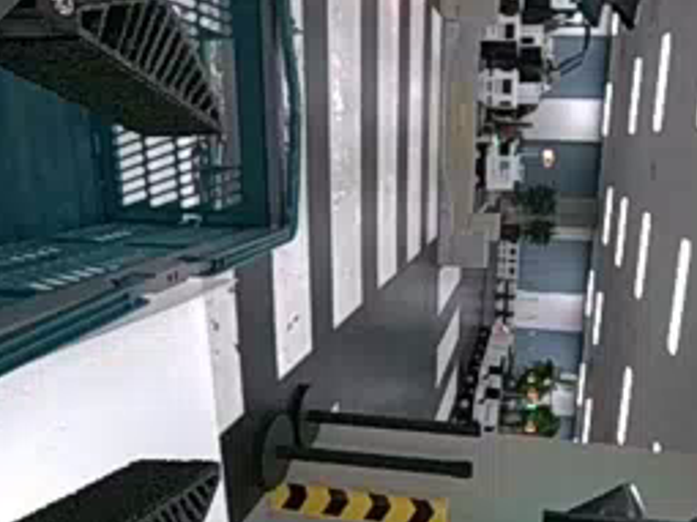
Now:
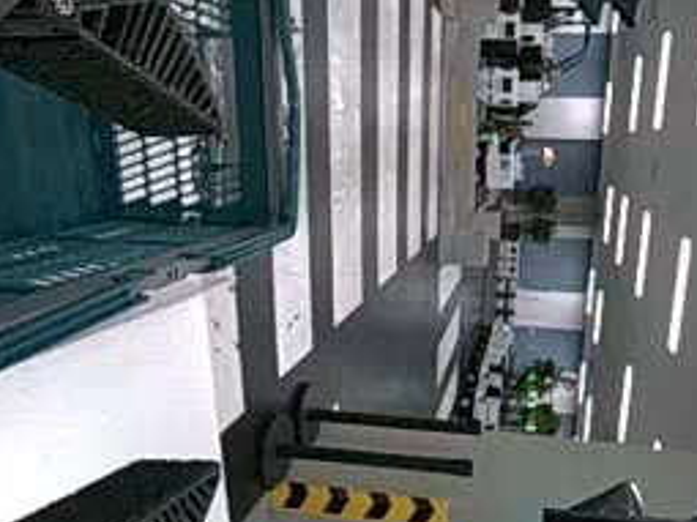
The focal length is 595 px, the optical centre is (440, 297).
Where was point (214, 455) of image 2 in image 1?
[214, 455]
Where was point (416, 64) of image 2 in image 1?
[416, 64]
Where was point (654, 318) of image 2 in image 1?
[654, 319]
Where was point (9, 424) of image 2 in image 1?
[8, 428]
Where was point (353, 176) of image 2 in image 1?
[353, 177]
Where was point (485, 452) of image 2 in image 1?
[484, 453]
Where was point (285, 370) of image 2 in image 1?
[285, 371]
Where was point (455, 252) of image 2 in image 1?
[454, 254]
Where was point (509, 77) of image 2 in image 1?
[509, 79]
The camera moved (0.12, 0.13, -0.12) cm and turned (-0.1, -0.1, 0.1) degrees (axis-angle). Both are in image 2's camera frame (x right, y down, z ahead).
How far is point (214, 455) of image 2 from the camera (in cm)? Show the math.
Match in image 1: (214, 455)
Lens distortion: small
Without the rotation = (214, 455) rotated by (0.1, 0.1, -0.1) degrees = (216, 454)
Disparity in x = 216 - 214 = 2 px, too small to triangulate
Depth by eye: about 66.1 cm
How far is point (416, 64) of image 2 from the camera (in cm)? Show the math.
Match in image 1: (416, 64)
Lens distortion: small
Without the rotation = (416, 64) rotated by (0.1, 0.1, -0.1) degrees = (417, 63)
Disparity in x = 417 - 416 = 1 px, too small to triangulate
Depth by eye: about 491.9 cm
